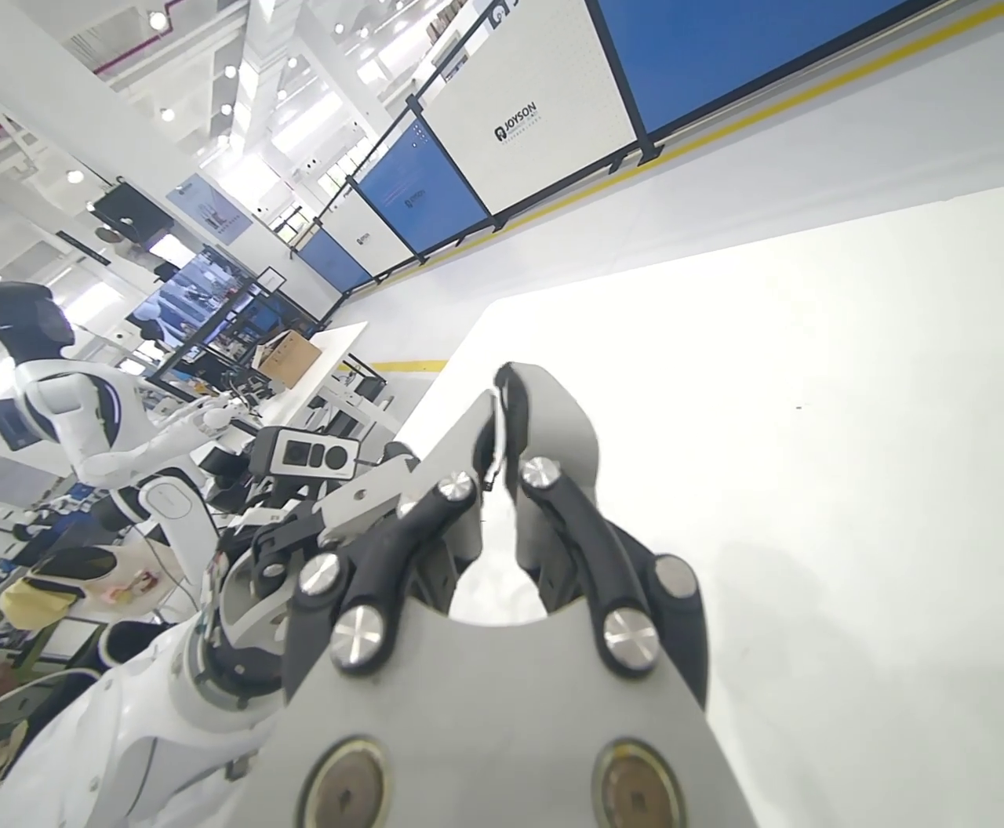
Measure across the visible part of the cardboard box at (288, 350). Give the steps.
Actual size ≈ 22.3 cm
Edge pixels: (268, 376), (301, 335)
Apparent size = √((301 − 268)² + (376 − 335)²) = 53 px
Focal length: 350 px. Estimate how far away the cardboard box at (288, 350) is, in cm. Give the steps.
Distance = focal length × actual size / apparent size = 350 × 22.3 / 53 = 147.3 cm
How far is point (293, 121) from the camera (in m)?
4.248
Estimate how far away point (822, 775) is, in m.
0.172
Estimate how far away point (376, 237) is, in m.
3.865
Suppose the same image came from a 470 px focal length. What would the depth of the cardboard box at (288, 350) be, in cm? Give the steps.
Distance = focal length × actual size / apparent size = 470 × 22.3 / 53 = 197.8 cm
